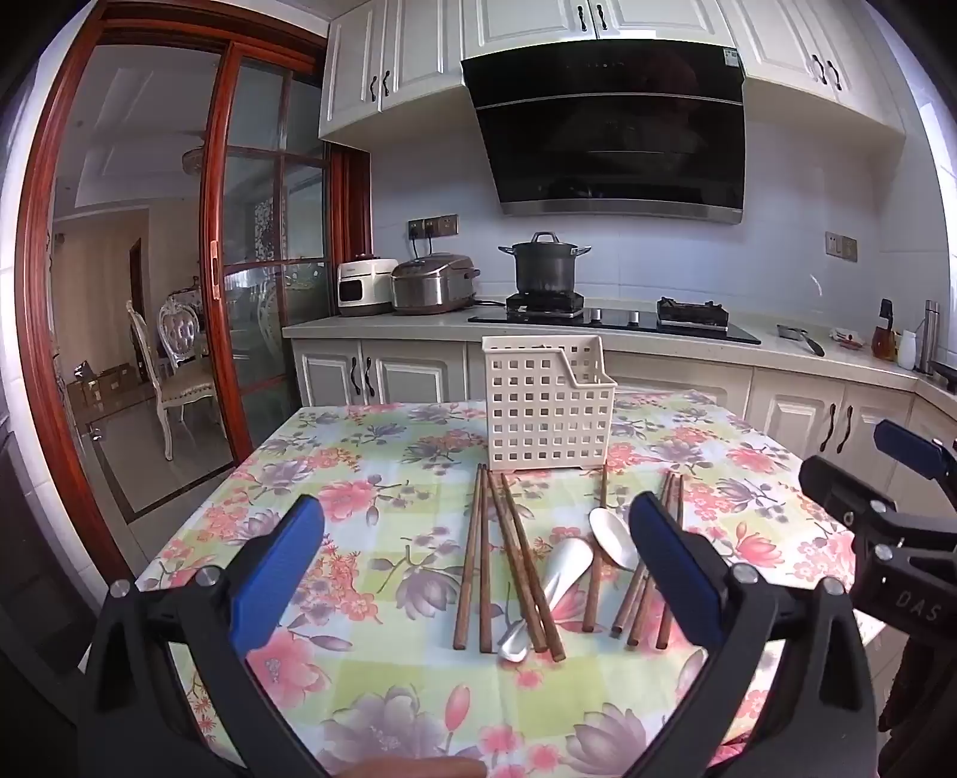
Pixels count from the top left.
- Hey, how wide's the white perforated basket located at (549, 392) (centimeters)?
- 14.3 cm
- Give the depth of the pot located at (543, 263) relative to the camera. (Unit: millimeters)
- 1043 mm
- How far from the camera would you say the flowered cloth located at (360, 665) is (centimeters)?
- 18.8 cm
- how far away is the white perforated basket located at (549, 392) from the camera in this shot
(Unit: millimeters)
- 393 mm
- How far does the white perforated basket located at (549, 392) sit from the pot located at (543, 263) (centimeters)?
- 76.7 cm
